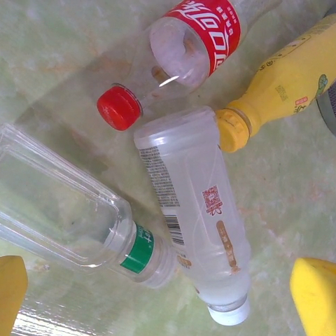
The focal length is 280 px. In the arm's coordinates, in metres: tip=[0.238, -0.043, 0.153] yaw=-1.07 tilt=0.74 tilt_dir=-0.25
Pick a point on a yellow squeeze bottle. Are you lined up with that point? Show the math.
Yellow squeeze bottle: pixel (302, 70)
Spot straight below the gripper: (63, 205)
Error right in the picture ≈ 0.208 m
Error up in the picture ≈ 0.128 m
Picture right, in the arm's axes = (cos(yaw), sin(yaw)) = (cos(-1.07), sin(-1.07)) = (0.480, -0.877)
Picture up, in the arm's axes = (-sin(yaw), cos(yaw)) = (0.877, 0.480)
Move = error right × picture right + error up × picture up = 0.208 × (0.480, -0.877) + 0.128 × (0.877, 0.480) = (0.212, -0.121) m
Goal = tip + move = (0.238, -0.043) + (0.212, -0.121) = (0.450, -0.164) m
Distance to move = √(0.212² + (-0.121)²) = 0.244 m
Lined up (within 0.02 m)? 0.244 ≥ 0.02, so no
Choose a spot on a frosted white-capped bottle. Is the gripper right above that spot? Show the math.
Frosted white-capped bottle: pixel (200, 210)
Spot straight below the gripper: (63, 205)
Error right in the picture ≈ 0.088 m
Error up in the picture ≈ -0.001 m
Picture right, in the arm's axes = (cos(yaw), sin(yaw)) = (cos(-1.07), sin(-1.07)) = (0.480, -0.877)
Picture up, in the arm's axes = (-sin(yaw), cos(yaw)) = (0.877, 0.480)
Move = error right × picture right + error up × picture up = 0.088 × (0.480, -0.877) + (-0.001) × (0.877, 0.480) = (0.041, -0.078) m
Goal = tip + move = (0.238, -0.043) + (0.041, -0.078) = (0.279, -0.121) m
Distance to move = √(0.041² + (-0.078)²) = 0.088 m
Lined up (within 0.02 m)? 0.088 ≥ 0.02, so no
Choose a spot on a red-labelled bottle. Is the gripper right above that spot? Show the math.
Red-labelled bottle: pixel (193, 38)
Spot straight below the gripper: (63, 205)
Error right in the picture ≈ 0.077 m
Error up in the picture ≈ 0.126 m
Picture right, in the arm's axes = (cos(yaw), sin(yaw)) = (cos(-1.07), sin(-1.07)) = (0.480, -0.877)
Picture up, in the arm's axes = (-sin(yaw), cos(yaw)) = (0.877, 0.480)
Move = error right × picture right + error up × picture up = 0.077 × (0.480, -0.877) + 0.126 × (0.877, 0.480) = (0.147, -0.007) m
Goal = tip + move = (0.238, -0.043) + (0.147, -0.007) = (0.385, -0.050) m
Distance to move = √(0.147² + (-0.007)²) = 0.147 m
Lined up (within 0.02 m)? 0.147 ≥ 0.02, so no
